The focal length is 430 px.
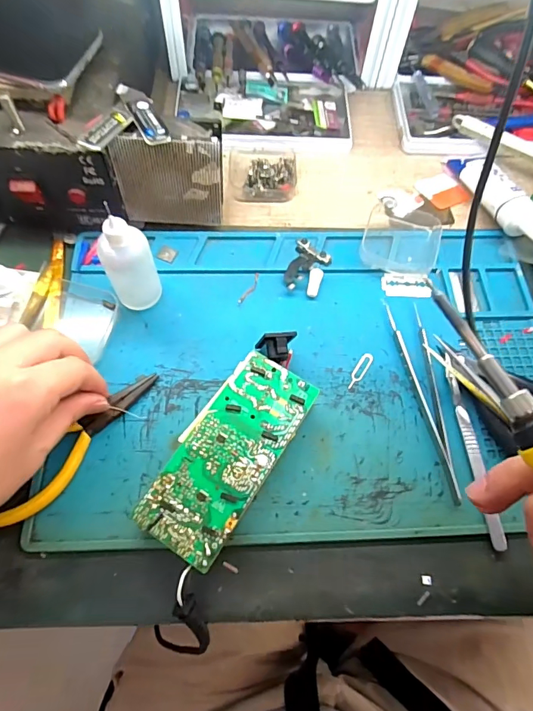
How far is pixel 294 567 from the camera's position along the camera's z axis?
27.3 centimetres

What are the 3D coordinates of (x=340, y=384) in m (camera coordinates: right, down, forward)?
(0.056, 0.022, 0.323)

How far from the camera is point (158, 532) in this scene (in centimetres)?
25.1

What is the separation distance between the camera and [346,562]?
0.277 m

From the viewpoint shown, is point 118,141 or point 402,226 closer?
point 118,141

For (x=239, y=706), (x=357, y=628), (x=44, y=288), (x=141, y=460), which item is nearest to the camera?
(x=141, y=460)

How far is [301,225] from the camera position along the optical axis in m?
0.393

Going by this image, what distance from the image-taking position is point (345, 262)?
14.29 inches

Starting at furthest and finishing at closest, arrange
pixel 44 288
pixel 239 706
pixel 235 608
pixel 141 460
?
pixel 239 706 > pixel 44 288 > pixel 141 460 > pixel 235 608

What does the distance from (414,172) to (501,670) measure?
0.517 m

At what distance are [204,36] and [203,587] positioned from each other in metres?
0.538

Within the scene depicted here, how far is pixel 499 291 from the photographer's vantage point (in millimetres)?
358

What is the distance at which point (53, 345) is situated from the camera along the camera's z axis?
0.872 ft

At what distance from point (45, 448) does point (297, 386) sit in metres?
0.159

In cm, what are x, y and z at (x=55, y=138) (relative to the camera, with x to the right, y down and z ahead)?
(-14.6, -15.0, 29.9)

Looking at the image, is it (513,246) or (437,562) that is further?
(513,246)

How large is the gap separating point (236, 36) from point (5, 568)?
1.778 ft

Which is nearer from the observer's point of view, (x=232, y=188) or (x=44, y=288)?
(x=44, y=288)

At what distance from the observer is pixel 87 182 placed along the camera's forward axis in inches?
12.55

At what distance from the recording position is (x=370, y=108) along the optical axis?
46.6 cm

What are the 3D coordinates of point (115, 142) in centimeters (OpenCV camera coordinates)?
(-10.6, -15.0, 30.3)

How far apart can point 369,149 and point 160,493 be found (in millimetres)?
379

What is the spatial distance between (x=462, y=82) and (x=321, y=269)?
28.2cm
